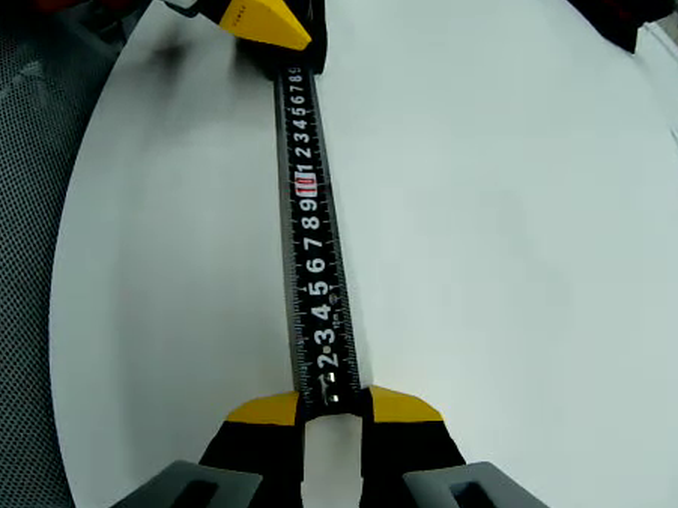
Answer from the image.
[INFO] breadth of the tape measure (inches): 0.9
